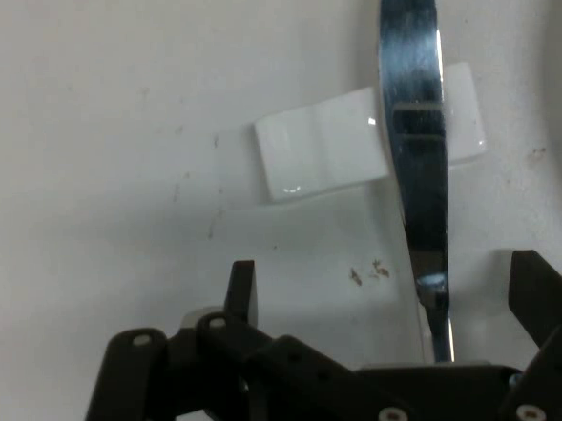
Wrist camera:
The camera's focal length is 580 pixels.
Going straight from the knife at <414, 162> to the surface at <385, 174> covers 1.0cm.
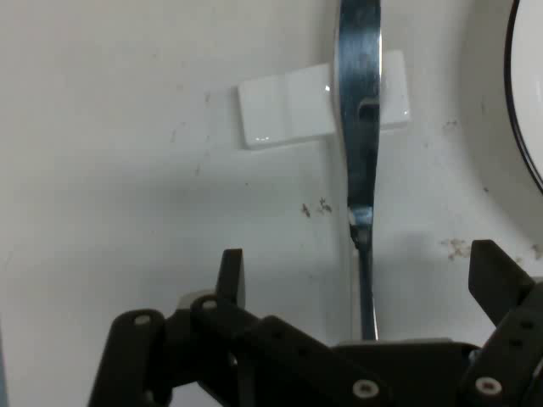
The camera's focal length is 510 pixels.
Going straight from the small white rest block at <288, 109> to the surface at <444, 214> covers 8.0cm.
